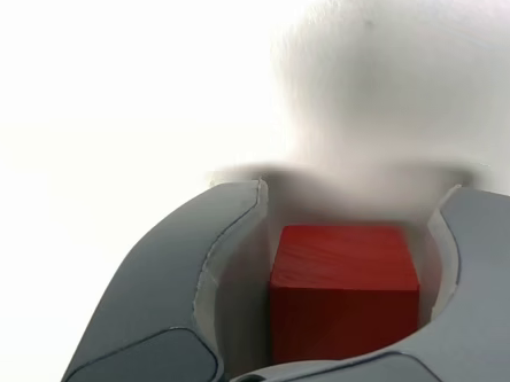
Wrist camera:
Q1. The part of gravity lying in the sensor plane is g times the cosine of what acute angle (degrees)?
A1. 67

